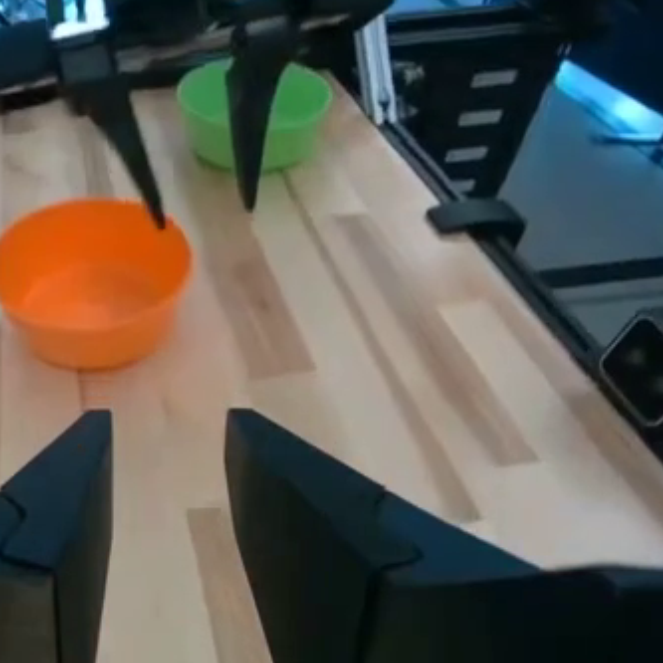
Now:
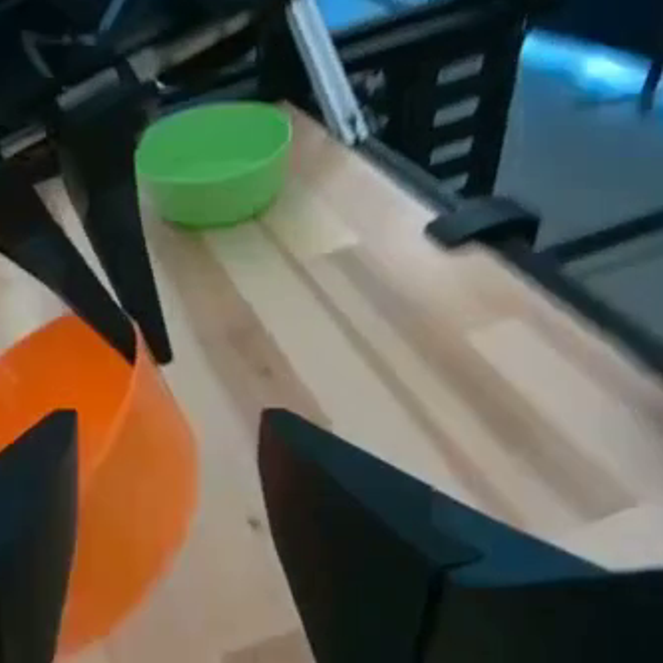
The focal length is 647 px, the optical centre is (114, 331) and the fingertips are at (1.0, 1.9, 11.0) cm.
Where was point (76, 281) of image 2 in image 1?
[146, 174]
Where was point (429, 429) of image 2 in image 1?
[390, 378]
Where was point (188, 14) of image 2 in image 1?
[304, 5]
